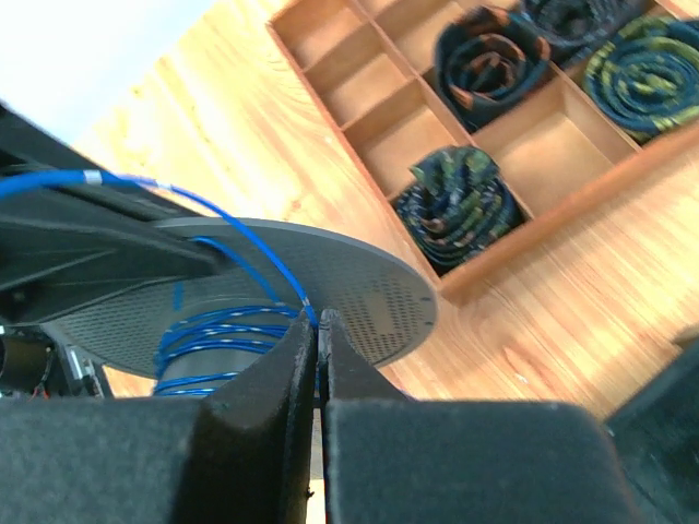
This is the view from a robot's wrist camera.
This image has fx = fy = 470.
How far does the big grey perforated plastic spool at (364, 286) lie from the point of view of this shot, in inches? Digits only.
8
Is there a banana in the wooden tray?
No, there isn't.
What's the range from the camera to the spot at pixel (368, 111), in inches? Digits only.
17
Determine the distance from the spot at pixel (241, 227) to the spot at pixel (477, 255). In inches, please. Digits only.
9
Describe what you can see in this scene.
Dark gripper jaws at the bottom and a dark gripper arm on the left are close to a grey spool with blue cable wound around it. Behind it, on a light wood surface, is a divided wooden tray holding rolled-up dark patterned fabric. Part of a dark object shows at the lower right edge.
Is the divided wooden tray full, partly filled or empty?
It is partly filled, with some compartments left empty.
